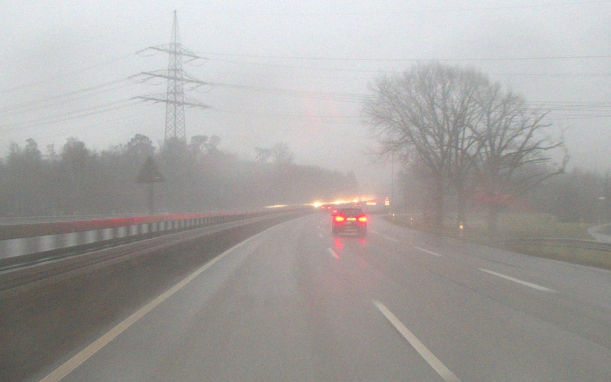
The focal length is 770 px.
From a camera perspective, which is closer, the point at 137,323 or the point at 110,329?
the point at 110,329

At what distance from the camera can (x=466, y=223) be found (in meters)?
47.7

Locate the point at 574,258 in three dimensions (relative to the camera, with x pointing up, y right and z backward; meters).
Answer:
(-2.25, 9.38, -26.96)

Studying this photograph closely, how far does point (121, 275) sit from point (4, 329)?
6.70 m

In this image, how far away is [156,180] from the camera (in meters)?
22.3

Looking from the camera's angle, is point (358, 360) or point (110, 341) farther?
point (110, 341)

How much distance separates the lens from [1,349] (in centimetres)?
768

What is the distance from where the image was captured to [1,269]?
9541 millimetres

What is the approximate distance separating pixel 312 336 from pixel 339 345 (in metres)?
0.71

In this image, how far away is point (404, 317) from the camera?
36.5 ft

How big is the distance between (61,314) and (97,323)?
0.74 m

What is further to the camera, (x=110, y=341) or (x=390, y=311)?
(x=390, y=311)

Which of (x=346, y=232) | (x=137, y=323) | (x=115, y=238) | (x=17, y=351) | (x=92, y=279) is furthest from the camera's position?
(x=346, y=232)

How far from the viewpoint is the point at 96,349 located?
832cm

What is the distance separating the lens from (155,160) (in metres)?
22.3

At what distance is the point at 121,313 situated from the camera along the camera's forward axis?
1102cm

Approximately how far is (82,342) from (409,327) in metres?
4.26

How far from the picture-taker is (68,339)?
27.9 feet

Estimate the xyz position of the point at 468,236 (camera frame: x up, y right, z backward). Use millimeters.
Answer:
(-2686, 10054, -47466)

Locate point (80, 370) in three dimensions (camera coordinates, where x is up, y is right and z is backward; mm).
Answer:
(-1623, -2137, -7268)

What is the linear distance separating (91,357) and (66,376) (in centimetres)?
86

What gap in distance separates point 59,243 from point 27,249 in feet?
4.55

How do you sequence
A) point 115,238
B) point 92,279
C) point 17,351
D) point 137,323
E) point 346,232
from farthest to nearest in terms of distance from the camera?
point 346,232, point 115,238, point 92,279, point 137,323, point 17,351
